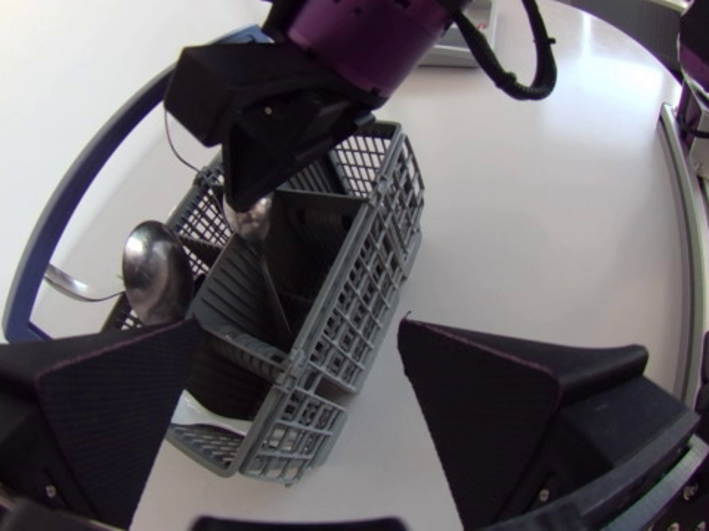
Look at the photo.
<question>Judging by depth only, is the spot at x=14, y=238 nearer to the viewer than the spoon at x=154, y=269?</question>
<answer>Nope.</answer>
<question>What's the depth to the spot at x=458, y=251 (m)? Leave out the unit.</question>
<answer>0.275</answer>
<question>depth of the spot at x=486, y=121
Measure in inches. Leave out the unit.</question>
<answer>13.5</answer>
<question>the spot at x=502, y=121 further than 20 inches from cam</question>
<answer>Nope.</answer>
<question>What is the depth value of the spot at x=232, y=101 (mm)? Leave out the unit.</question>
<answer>67</answer>
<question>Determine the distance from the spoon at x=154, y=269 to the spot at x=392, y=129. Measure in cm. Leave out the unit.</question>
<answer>16.4</answer>
